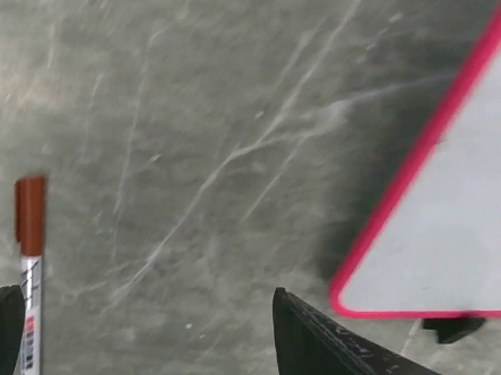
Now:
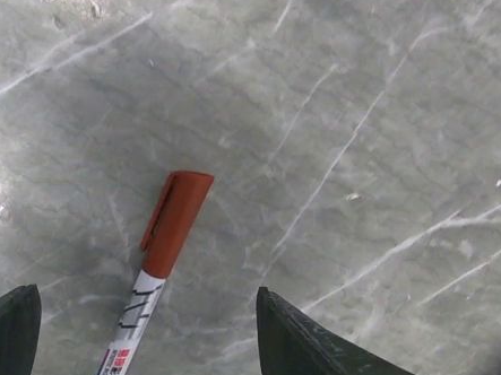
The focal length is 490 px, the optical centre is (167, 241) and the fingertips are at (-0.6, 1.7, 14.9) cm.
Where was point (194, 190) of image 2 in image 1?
[33, 190]
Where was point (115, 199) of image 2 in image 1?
out of view
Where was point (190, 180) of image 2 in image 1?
[27, 182]
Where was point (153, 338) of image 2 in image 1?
[53, 305]
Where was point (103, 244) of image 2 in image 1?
out of view
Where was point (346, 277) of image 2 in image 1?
[178, 216]
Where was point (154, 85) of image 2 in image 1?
out of view
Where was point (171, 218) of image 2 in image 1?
[27, 214]
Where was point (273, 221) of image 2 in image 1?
[104, 194]
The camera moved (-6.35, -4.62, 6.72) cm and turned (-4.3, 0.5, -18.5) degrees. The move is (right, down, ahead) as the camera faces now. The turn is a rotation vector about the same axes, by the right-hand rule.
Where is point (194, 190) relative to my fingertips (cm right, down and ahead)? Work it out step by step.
In image 1: (33, 190)
Lens distortion: small
With the camera's turn undone = (33, 190) rotated by (4.3, -0.5, 18.5) degrees = (56, 111)
Parallax in x = 56 − 194 = -138 px
Pixels from centre = 56 − 167 = -111 px
Depth = (focal length × move right − pixels from centre × move ahead) / parallax = (490 × (-6.35) − (-111) × 6.72) / (-138) = (-3111.5 − (-745.92)) / (-138) = -2365.58 / (-138) = 17.1 cm
Right of the camera = (x − centre x) × depth / focal length = (194 − 167) × 17.1 / 490 = 0.9 cm
Down from the camera = (y − centre y) × depth / focal length = (190 − 241) × 17.1 / 490 = -1.8 cm
From the fingertips = (right, down, depth) − fingertips = (0.9, -1.8, 17.1) − (-0.6, 1.7, 14.9) = (1.5, -3.5, 2.2) cm
Between the fingers? no
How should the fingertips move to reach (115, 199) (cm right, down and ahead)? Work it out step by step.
In image 1: out of view, so can't triangulate
Estimated depth ≈ 17.8 cm
Right of the camera = (x − centre x) × depth / focal length = (115 − 167) × 17.8 / 490 = -1.9 cm
Down from the camera = (y − centre y) × depth / focal length = (199 − 241) × 17.8 / 490 = -1.5 cm
From the fingertips = (right, down, depth) − fingertips = (-1.9, -1.5, 17.8) − (-0.6, 1.7, 14.9) = (-1.3, -3.2, 2.9) cm
Between the fingers? no
